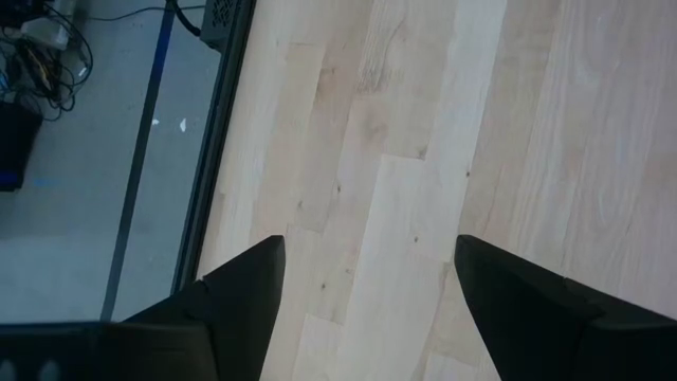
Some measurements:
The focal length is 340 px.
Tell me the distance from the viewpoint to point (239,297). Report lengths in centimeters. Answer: Around 7.0 cm
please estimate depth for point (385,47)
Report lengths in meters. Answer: Around 0.384 m
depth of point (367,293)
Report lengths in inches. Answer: Around 14.6 in
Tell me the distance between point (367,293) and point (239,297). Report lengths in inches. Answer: Around 12.5 in
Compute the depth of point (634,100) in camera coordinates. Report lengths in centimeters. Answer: Around 30.5 cm
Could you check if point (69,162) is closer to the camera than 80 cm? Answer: Nope
